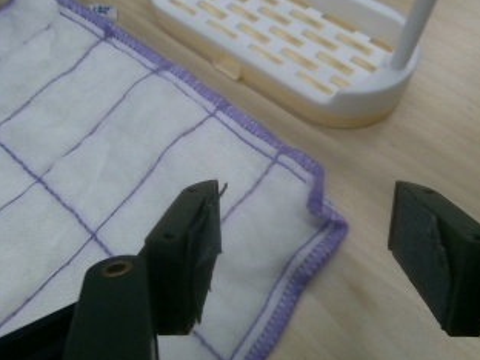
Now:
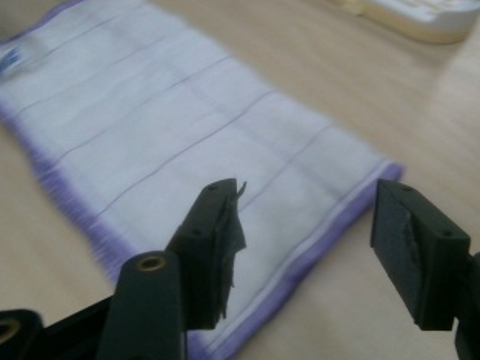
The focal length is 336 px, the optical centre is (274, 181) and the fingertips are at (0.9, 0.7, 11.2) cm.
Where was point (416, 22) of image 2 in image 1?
[310, 101]
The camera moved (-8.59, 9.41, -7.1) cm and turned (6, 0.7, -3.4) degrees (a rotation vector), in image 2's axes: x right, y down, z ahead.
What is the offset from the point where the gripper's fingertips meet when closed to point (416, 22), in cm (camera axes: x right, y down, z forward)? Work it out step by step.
Match in image 1: (310, 101)
Lens distortion: small
Without the rotation = (310, 101) rotated by (-6, -0.7, 3.4) degrees = (309, 140)
Parallax in y = 140 - 22 = 118 px
Pixels from centre = 140 - 181 = -41 px
Depth = (focal length * move down - pixels from centre * move ahead) / parallax = (336 * 9.41 - (-41) * (-7.1)) / 118 = (3161.76 - 291.1) / 118 = 2870.66 / 118 = 24.3 cm
Right of the camera = (x - centre x) * depth / focal length = (416 - 274) * 24.3 / 336 = 10.3 cm
Down from the camera = (y - centre y) * depth / focal length = (22 - 181) * 24.3 / 336 = -11.5 cm
From the fingertips = (right, down, depth) - fingertips = (10.3, -11.5, 24.3) - (0.9, 0.7, 11.2) = (9.4, -12.2, 13.1) cm
Between the fingers? no
